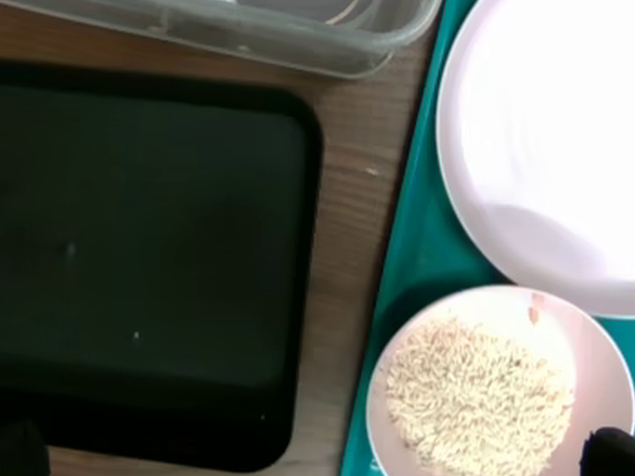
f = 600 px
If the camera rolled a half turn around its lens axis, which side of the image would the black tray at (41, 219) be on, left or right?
Right.
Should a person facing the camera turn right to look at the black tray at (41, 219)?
Yes.
